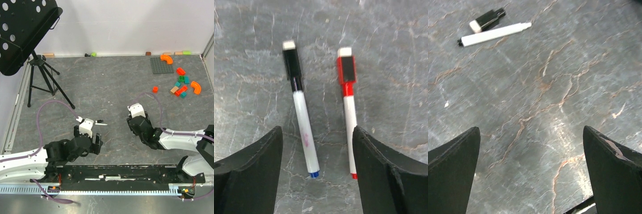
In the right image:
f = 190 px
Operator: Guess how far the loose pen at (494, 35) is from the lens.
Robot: 209 millimeters
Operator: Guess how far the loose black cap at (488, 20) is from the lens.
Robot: 203 millimeters
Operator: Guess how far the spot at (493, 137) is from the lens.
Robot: 203 millimeters
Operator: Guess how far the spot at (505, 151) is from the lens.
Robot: 204 millimeters
